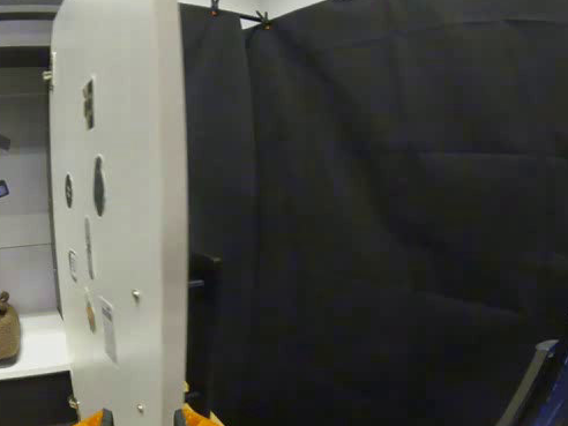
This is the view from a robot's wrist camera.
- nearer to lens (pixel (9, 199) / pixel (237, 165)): pixel (9, 199)
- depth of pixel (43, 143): 65 centimetres
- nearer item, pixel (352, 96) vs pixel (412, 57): pixel (412, 57)
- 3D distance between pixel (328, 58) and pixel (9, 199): 88 centimetres
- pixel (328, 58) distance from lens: 96 centimetres
